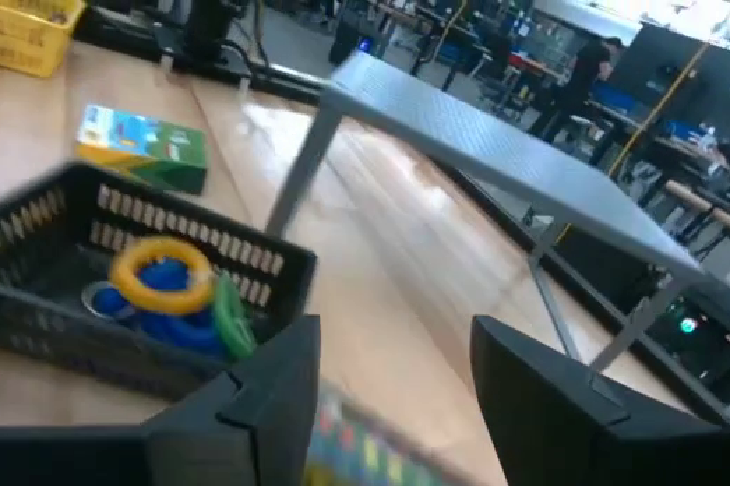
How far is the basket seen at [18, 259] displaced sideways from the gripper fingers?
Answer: Left 18.6 cm.
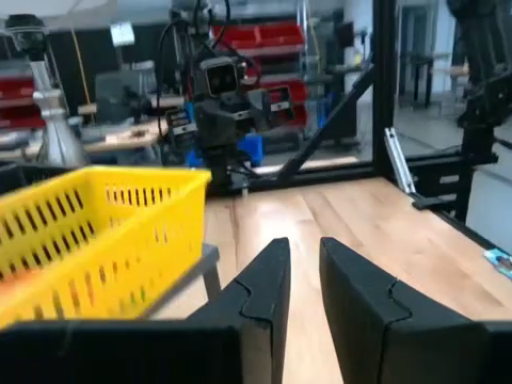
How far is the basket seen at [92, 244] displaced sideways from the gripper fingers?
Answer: Left 8.7 cm.
